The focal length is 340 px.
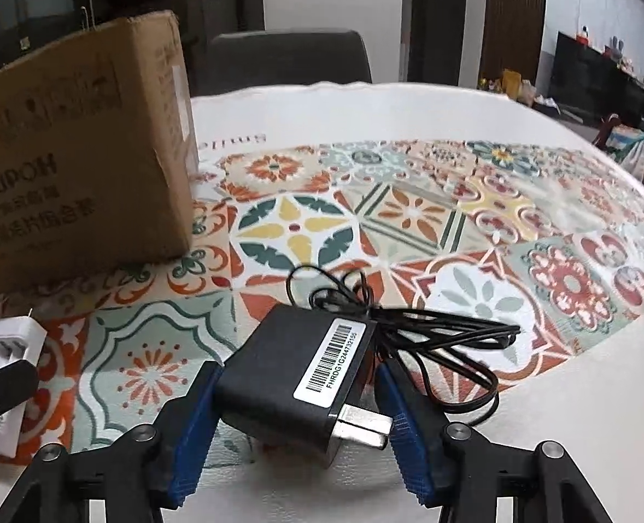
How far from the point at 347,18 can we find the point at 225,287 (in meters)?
1.406

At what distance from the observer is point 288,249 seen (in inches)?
8.34

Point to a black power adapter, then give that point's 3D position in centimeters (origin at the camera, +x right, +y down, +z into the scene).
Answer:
(277, 363), at (-1.4, 3.4, 10.7)

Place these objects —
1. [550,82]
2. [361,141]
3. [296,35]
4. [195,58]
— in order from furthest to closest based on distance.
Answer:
[550,82], [195,58], [296,35], [361,141]

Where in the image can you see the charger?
(12,341)

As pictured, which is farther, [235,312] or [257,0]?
[257,0]

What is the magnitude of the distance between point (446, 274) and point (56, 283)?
26.5 cm

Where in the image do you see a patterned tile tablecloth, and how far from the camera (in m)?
[458, 210], 0.254 m

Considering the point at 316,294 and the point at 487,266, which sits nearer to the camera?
the point at 316,294

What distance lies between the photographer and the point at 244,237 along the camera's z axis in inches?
8.69

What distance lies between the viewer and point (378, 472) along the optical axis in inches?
4.48

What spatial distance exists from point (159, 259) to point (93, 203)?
0.192ft

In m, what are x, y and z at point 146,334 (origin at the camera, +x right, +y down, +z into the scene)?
(-0.093, 0.038, 0.159)

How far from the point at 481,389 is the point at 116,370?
0.181 metres

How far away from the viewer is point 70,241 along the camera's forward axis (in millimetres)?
168

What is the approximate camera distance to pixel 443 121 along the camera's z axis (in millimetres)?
426

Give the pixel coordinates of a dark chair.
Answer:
(288, 57)

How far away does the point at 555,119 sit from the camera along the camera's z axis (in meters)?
2.034

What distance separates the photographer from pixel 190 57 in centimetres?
127.9

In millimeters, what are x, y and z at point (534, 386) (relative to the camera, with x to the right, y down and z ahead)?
(111, 62, 139)

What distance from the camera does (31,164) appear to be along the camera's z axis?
0.415 feet
